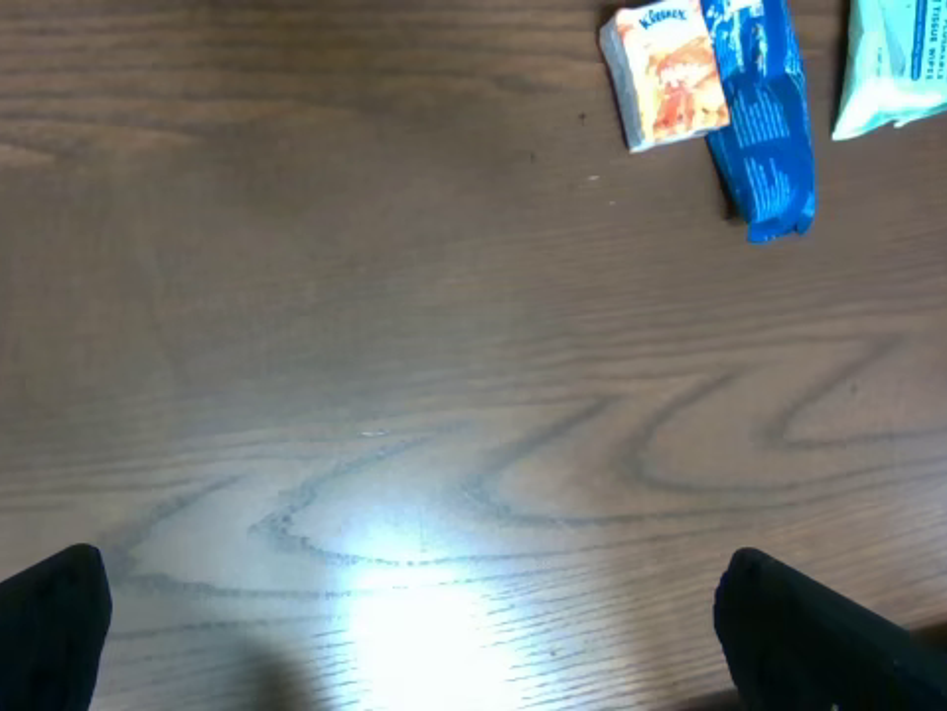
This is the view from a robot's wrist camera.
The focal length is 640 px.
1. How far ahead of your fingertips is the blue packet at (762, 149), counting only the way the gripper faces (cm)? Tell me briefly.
29.8 cm forward.
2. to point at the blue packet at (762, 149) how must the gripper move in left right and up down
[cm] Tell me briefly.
19.6 cm right and 2.1 cm up to line up with the blue packet at (762, 149).
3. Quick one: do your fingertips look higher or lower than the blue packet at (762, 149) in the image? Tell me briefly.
The fingertips are lower in the image.
